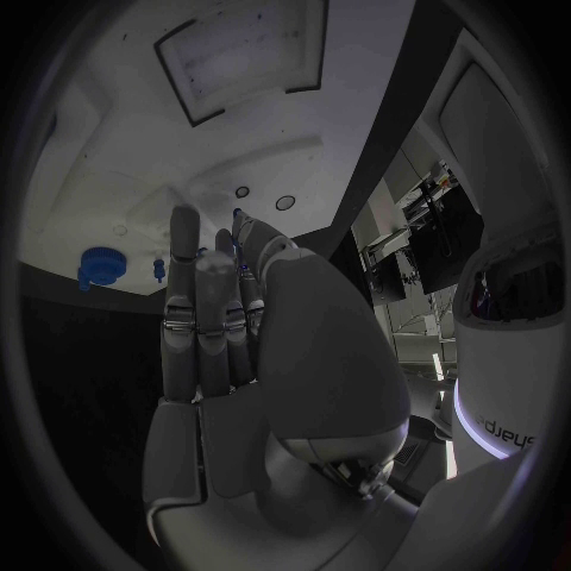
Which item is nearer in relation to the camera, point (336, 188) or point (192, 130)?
point (192, 130)

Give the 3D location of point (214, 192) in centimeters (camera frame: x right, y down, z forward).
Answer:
(-5.5, -6.2, 11.8)

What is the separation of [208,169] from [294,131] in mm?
67

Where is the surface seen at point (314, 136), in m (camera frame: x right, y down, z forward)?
(0.026, -0.092, 0.103)

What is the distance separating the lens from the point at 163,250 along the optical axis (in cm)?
16.3

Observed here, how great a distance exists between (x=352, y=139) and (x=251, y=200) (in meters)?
0.105

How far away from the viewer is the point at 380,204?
1285mm

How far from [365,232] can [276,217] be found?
148.1cm

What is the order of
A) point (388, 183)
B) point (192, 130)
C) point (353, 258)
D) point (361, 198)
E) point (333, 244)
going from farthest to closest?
1. point (353, 258)
2. point (388, 183)
3. point (333, 244)
4. point (361, 198)
5. point (192, 130)

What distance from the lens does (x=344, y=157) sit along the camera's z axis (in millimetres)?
131

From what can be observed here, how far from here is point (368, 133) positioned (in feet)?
0.354

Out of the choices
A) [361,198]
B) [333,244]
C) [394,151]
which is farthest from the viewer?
[333,244]

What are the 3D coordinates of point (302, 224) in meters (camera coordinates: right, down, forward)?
(0.032, -0.071, 0.228)

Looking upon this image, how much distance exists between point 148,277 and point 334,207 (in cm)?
30.5

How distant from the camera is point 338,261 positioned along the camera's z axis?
1370 millimetres

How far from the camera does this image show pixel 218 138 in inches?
3.31

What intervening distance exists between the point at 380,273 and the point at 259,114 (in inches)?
67.07

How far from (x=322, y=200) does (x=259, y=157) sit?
110 mm

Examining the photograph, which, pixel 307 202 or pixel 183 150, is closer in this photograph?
pixel 183 150

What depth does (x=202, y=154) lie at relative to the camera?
89mm

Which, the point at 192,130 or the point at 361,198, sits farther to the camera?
the point at 361,198

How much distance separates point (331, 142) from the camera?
11.1cm

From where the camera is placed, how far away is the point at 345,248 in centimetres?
138.7
